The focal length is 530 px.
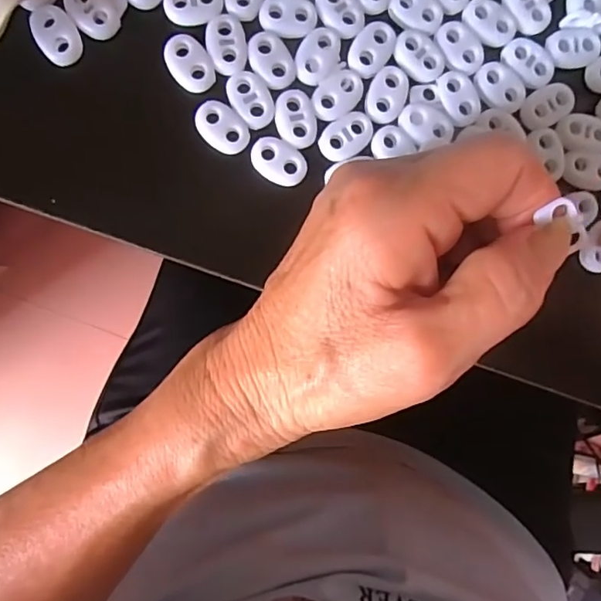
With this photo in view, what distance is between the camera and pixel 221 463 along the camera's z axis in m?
0.17

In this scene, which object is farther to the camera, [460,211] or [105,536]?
[105,536]

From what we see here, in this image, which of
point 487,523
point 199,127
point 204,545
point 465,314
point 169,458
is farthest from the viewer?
point 487,523

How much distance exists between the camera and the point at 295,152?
0.21m

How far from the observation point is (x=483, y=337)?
14.3 cm

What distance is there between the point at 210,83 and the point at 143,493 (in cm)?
15.2

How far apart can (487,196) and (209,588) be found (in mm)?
227

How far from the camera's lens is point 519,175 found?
0.489 feet

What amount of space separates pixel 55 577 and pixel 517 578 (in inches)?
9.68

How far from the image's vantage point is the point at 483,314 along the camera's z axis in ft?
0.47

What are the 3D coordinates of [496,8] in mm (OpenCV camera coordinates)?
(79, -118, 214)

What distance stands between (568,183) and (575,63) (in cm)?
4.9

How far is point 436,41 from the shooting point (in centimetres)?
21.4

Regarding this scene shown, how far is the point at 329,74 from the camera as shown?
8.24 inches

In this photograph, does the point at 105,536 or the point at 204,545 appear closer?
the point at 105,536

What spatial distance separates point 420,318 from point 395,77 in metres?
0.12

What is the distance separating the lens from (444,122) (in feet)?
0.70

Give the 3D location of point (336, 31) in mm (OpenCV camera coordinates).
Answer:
(14, -107, 209)

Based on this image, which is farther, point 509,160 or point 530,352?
point 530,352

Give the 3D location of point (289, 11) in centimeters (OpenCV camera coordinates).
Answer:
(-0.4, -11.3, 20.5)

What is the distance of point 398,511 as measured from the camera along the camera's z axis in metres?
0.30

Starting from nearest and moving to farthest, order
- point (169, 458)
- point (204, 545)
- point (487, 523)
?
point (169, 458) → point (204, 545) → point (487, 523)

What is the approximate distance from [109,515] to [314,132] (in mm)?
158
